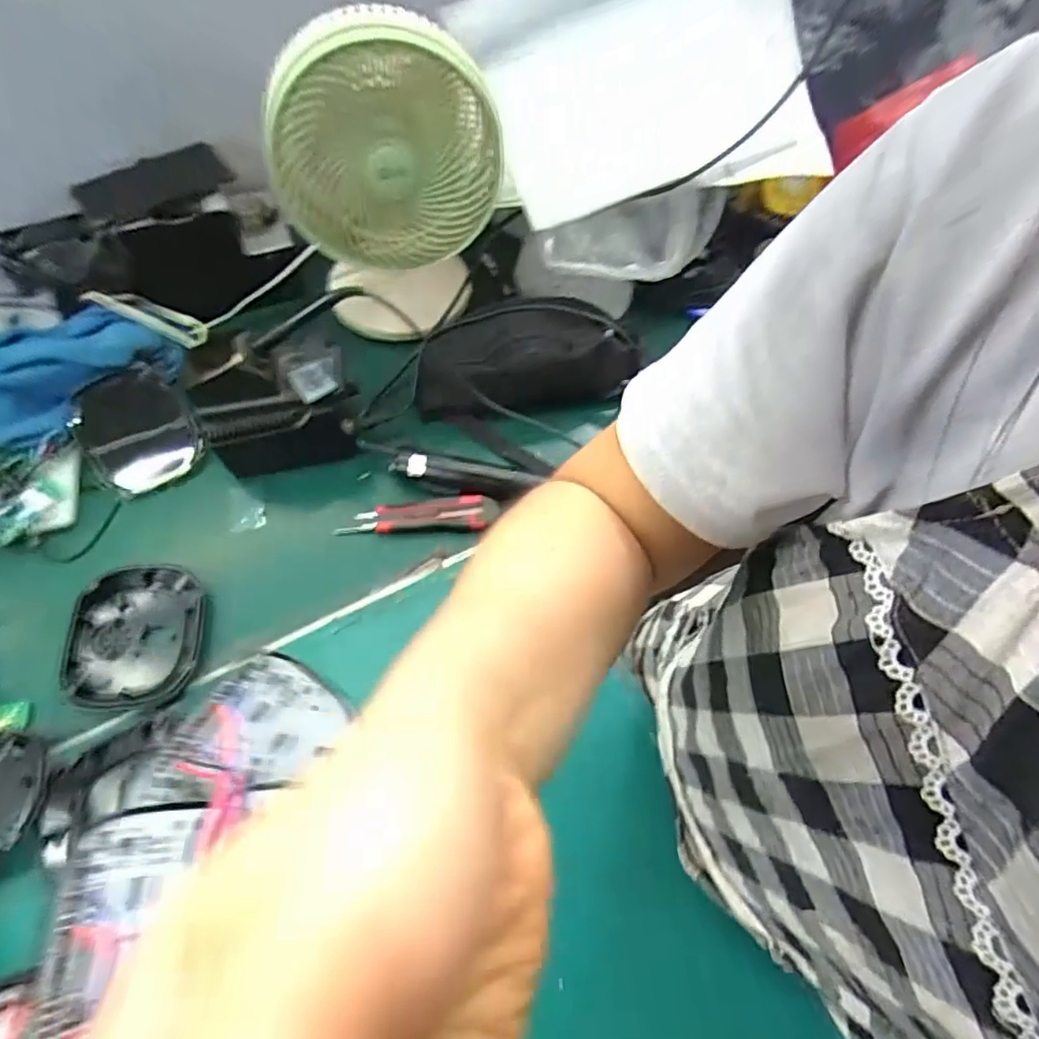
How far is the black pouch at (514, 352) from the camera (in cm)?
72.0
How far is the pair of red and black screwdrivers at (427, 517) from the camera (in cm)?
66.0
